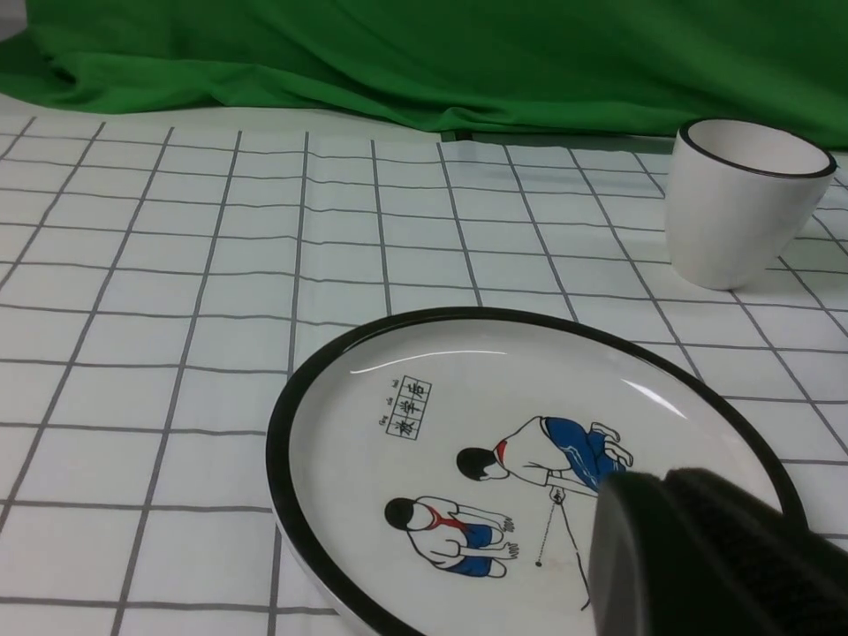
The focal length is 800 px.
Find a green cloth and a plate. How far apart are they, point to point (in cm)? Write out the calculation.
Green cloth: pixel (462, 64), depth ≈ 60.0 cm
Plate: pixel (462, 416), depth ≈ 32.4 cm
Offset across the image ≈ 23.7 cm
Depth offset = 60.0 − 32.4 = 27.6 cm
Straight-line distance = √(offset across the image² + depth offset²) = √(23.7² + 27.6²) = 36.4 cm
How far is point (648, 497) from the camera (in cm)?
10.5
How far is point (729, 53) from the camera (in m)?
0.595
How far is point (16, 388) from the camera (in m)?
0.328
